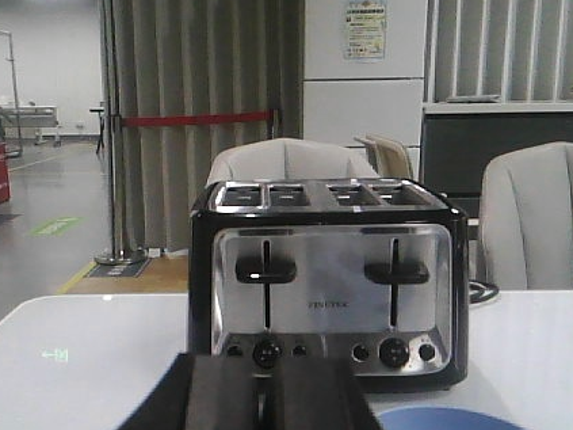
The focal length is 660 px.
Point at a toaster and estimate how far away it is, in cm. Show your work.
Pixel: (339, 267)
Endpoints: (188, 283), (466, 283)
Size in pixels = 466 - 188 = 278 px
Actual size ≈ 25.1 cm
Distance from the camera = focal length · actual size / size in pixels = 660 · 25.1 / 278 = 59.6 cm
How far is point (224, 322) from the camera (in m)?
0.602
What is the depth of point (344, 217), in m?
0.587
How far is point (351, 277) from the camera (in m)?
0.598
